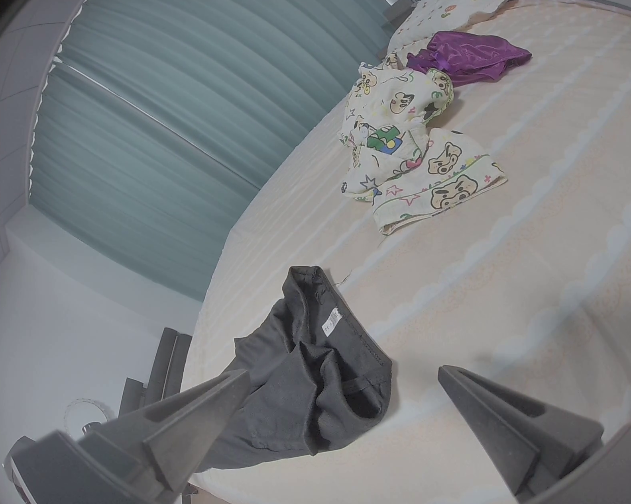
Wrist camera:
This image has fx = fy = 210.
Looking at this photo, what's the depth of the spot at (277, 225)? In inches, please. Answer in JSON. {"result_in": 22.8}
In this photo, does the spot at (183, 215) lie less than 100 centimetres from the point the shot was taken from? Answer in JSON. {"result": false}
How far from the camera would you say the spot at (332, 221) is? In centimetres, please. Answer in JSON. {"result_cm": 34.7}
